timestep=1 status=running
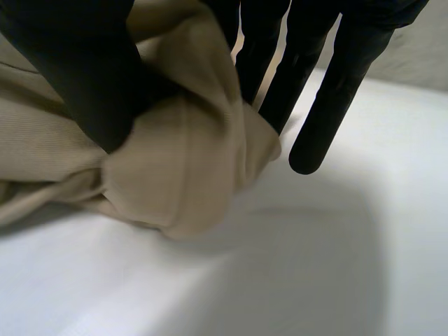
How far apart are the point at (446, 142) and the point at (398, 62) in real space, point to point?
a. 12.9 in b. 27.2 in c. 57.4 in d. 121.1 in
a
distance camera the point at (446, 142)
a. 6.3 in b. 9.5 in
b
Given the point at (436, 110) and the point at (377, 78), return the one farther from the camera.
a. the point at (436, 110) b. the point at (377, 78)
b
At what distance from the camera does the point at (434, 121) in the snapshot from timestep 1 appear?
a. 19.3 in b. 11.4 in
b
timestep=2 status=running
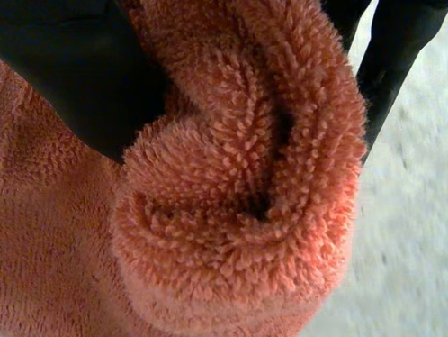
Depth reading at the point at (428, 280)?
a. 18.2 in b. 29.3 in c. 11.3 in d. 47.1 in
a
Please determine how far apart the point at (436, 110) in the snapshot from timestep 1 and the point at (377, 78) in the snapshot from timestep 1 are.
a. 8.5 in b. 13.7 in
a
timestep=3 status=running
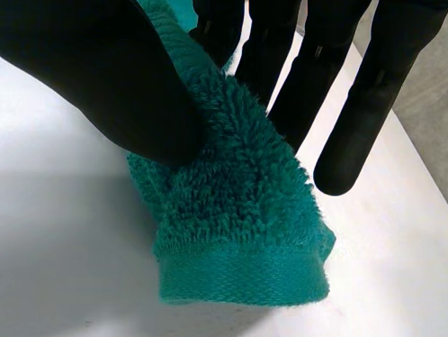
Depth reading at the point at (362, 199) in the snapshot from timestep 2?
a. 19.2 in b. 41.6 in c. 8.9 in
a
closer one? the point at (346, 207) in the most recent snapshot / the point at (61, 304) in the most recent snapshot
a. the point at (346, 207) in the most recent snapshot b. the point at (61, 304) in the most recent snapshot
b
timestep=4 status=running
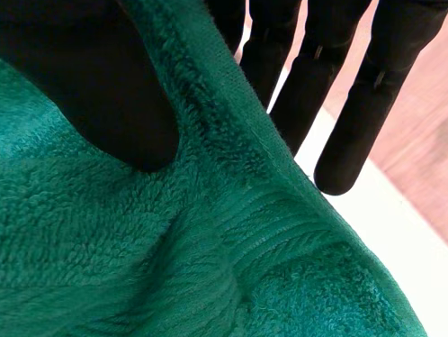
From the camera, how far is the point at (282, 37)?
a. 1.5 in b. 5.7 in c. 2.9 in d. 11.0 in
b
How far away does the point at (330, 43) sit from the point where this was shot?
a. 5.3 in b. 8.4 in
a
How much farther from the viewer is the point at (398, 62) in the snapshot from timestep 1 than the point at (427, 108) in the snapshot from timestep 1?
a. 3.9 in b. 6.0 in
b
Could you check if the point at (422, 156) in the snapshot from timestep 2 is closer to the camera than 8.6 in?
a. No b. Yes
a
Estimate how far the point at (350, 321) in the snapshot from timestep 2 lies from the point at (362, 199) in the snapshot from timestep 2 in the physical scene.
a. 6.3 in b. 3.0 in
a
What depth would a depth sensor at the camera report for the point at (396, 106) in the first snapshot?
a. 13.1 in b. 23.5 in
a
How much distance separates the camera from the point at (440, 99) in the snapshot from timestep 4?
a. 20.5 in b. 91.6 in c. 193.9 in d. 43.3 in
a
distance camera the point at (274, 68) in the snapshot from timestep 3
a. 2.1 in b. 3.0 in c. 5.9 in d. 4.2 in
c
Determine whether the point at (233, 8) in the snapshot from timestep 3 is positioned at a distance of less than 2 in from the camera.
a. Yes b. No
b
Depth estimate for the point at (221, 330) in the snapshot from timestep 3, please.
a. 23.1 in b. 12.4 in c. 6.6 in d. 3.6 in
c
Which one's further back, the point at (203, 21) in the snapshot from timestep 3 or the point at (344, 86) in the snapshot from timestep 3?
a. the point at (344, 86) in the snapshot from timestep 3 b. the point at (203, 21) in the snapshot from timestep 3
a
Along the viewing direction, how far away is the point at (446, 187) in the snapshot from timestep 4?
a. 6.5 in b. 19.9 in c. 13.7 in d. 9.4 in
b
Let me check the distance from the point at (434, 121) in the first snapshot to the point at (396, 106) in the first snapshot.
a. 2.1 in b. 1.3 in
a
